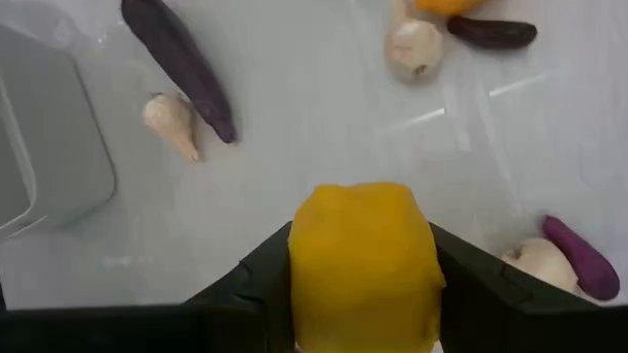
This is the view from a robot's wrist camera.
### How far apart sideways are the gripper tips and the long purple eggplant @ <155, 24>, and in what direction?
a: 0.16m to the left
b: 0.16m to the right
a

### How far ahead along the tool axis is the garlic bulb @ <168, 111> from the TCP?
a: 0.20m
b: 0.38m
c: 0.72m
a

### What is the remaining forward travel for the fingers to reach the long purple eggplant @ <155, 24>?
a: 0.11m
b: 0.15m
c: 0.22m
c

